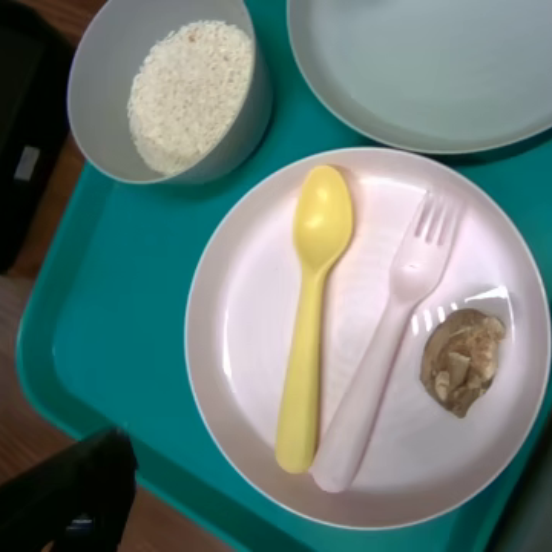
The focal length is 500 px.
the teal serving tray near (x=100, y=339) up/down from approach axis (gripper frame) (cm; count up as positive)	-9.9
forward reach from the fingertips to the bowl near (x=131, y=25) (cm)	25.3
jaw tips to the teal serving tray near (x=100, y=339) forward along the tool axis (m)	0.197
